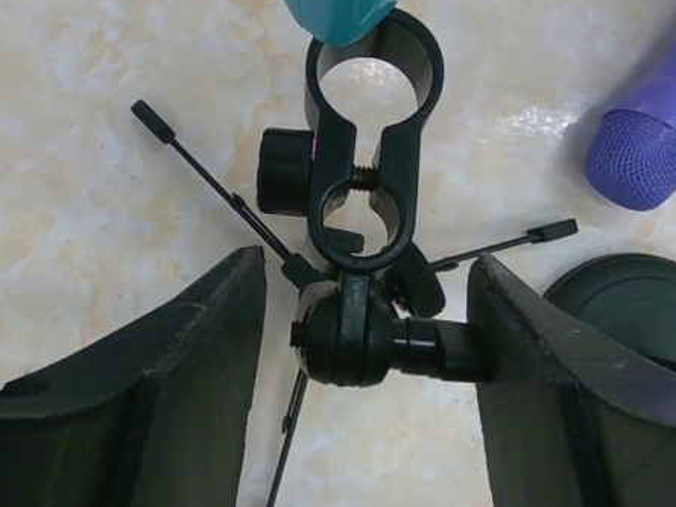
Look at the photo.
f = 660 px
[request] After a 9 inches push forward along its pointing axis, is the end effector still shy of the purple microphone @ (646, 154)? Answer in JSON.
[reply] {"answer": false}
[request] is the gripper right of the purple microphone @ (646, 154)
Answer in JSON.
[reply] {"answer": false}
